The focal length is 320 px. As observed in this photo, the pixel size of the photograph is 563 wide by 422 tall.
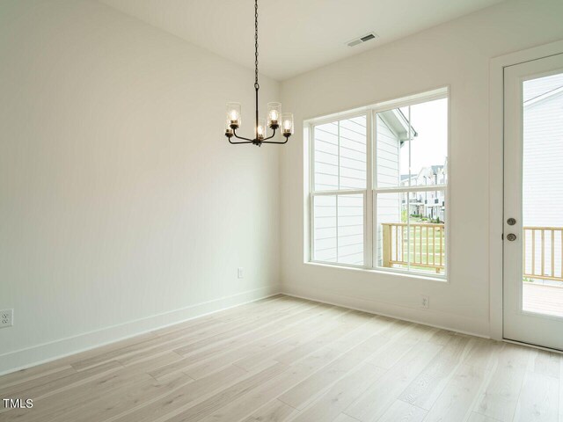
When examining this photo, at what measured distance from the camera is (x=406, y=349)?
2674 mm

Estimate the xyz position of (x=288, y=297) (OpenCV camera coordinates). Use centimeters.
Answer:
(10, 119, 435)

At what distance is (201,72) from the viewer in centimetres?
361

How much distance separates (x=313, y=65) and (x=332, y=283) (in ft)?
9.13

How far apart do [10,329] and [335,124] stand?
385 centimetres

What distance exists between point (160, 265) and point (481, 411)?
285 cm

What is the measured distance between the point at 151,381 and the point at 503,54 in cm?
387

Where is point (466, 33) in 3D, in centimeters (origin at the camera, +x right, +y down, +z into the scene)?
(174, -166, 297)

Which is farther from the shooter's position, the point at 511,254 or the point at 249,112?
the point at 249,112

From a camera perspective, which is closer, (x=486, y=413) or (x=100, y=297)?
(x=486, y=413)

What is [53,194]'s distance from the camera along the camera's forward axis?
8.45 feet

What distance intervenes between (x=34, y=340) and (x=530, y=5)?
486cm

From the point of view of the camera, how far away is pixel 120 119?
9.70 ft

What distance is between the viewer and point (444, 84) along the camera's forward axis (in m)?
3.11

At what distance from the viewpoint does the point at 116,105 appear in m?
2.93

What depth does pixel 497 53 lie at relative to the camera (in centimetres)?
281

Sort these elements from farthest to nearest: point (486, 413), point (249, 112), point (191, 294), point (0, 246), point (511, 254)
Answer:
point (249, 112) → point (191, 294) → point (511, 254) → point (0, 246) → point (486, 413)

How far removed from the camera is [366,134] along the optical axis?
380cm

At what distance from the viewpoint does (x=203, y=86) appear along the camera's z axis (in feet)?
11.9

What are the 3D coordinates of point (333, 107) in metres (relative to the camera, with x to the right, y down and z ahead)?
(0.65, -1.29, 3.96)

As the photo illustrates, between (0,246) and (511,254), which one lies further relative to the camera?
(511,254)

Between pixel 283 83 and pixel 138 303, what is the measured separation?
342 centimetres

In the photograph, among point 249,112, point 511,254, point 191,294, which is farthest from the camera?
point 249,112
